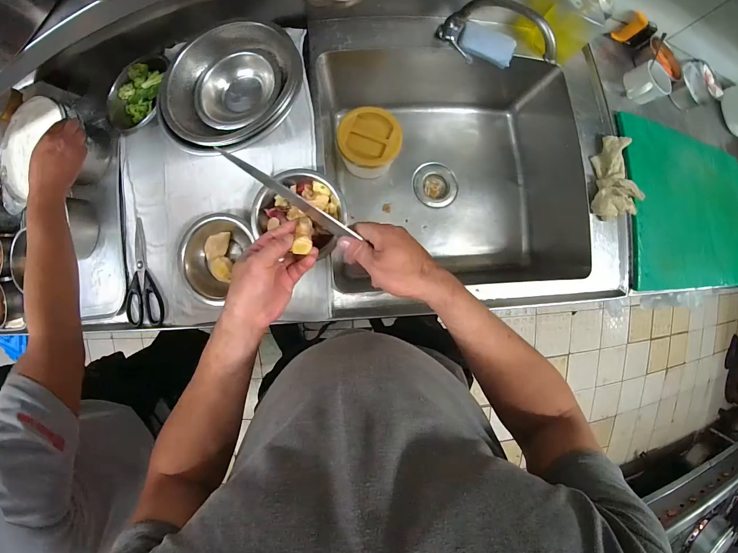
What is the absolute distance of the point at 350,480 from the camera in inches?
8.67

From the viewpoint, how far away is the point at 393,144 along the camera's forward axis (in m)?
0.74

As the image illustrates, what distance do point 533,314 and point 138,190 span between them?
5.277ft

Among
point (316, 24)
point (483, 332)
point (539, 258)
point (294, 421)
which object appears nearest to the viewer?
point (294, 421)

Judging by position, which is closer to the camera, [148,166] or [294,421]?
[294,421]

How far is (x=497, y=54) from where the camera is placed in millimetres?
560

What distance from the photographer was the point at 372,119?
2.445ft

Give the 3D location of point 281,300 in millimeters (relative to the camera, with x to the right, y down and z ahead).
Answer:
(-118, 32, 464)

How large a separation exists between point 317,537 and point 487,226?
0.89 m

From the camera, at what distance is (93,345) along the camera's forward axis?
163.4cm

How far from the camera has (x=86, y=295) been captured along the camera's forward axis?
0.61 metres

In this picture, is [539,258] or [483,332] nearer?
[483,332]

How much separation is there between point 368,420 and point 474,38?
2.242 ft

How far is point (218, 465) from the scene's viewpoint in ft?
1.16

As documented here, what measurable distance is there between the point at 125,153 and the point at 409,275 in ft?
2.05

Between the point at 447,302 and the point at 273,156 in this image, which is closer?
the point at 447,302

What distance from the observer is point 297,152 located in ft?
1.91

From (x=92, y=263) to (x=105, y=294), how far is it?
0.09 metres

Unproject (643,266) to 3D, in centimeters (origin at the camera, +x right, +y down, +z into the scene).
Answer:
(59.9, -3.4, 59.8)

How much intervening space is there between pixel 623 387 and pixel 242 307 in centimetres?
229.6

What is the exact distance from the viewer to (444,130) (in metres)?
0.94

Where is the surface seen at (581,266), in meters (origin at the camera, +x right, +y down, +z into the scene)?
(0.668, -0.042, 0.968)

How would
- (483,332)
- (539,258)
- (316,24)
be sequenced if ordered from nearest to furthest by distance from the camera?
(483,332)
(316,24)
(539,258)
